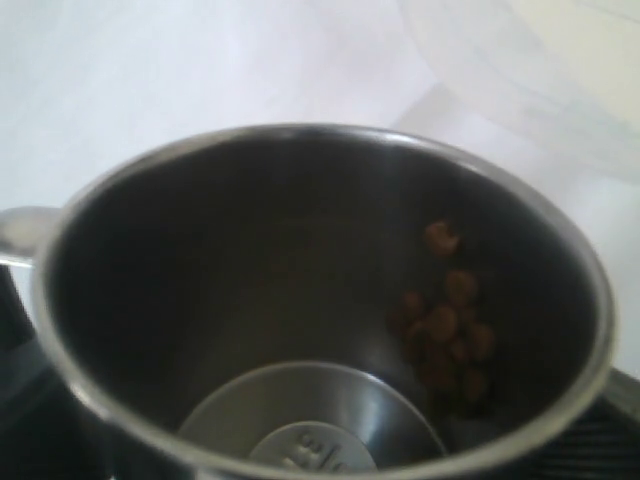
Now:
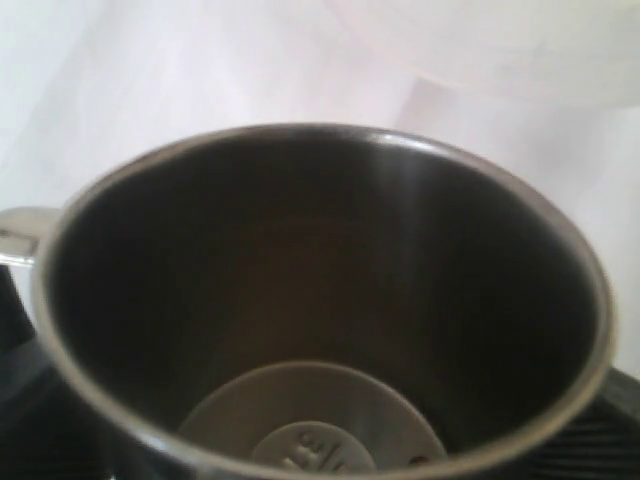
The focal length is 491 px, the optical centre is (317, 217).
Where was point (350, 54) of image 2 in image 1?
[354, 54]
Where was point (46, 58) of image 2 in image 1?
out of view
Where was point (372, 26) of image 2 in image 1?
[384, 36]
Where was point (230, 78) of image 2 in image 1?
[230, 29]
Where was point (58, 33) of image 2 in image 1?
out of view
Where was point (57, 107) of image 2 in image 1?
out of view
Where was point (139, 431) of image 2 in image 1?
on the gripper
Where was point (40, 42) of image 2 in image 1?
out of view
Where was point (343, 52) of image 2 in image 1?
[348, 49]
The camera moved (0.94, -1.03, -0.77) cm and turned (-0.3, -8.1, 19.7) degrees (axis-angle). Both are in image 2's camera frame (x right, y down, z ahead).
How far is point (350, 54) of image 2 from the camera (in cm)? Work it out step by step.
Match in image 1: (354, 54)
Lens distortion: small
Corrected for the turn = (354, 54) rotated by (0.3, 8.1, -19.7) degrees = (365, 34)
Parallax in y = 34 − 54 = -20 px
Pixels from centre = 34 − 217 = -183 px
Depth = (focal length × move down − pixels from centre × move ahead) / parallax = (491 × (-1.03) − (-183) × (-0.77)) / (-20) = (-505.73 − 140.91) / (-20) = -646.64 / (-20) = 32.3 cm
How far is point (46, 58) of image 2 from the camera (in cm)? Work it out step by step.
Match in image 1: out of view, so can't triangulate
Depth ≈ 31.8 cm
